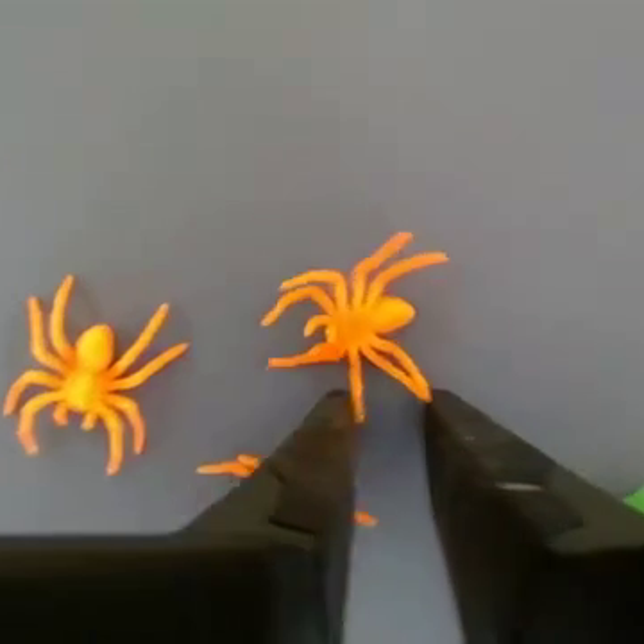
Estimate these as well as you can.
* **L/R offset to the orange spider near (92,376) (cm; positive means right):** -6
